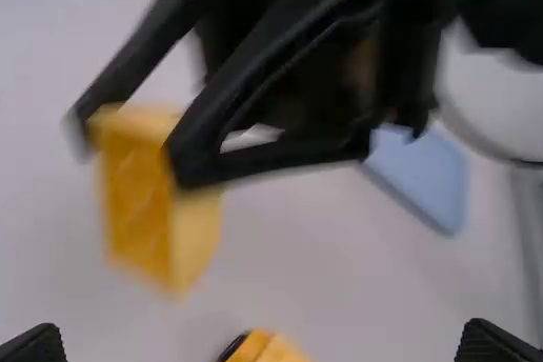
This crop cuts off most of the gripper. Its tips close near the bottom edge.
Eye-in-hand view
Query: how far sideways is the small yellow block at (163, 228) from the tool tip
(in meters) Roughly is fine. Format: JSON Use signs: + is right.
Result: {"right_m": -0.03}
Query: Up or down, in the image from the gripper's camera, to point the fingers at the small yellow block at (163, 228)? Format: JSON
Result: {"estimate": "up"}
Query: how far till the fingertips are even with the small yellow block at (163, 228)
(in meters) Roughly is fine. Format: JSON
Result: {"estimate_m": 0.03}
